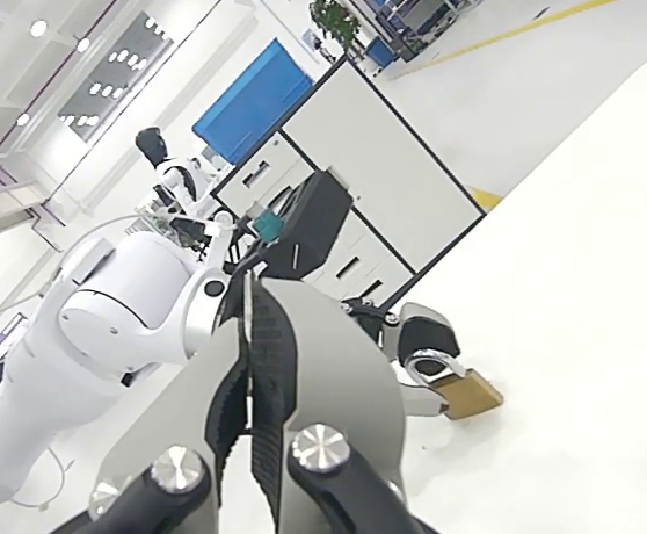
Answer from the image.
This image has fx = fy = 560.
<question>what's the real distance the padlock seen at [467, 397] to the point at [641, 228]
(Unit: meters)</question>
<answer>about 0.165 meters</answer>
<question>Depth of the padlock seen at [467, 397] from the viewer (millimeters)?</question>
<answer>about 388 millimeters</answer>
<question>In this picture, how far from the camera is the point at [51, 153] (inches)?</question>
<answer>about 239.6 inches</answer>
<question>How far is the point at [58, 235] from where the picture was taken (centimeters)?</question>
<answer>about 580.0 centimeters</answer>
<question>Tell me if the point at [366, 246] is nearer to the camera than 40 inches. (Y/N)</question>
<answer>N</answer>
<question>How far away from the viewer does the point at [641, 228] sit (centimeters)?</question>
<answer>about 41.6 centimeters</answer>
